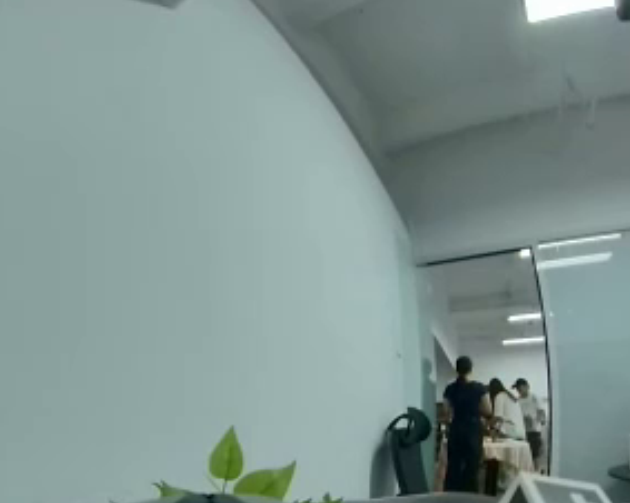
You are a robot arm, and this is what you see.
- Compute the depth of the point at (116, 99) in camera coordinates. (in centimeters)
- Roughly 51.7 cm.
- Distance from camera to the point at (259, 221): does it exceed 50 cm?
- Yes.
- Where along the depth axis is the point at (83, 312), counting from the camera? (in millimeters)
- Roughly 373 mm.
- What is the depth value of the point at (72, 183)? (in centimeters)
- Roughly 40.6 cm.
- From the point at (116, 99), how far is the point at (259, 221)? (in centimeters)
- Roughly 41.5 cm.
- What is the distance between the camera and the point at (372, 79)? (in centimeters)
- Roughly 242.1 cm.
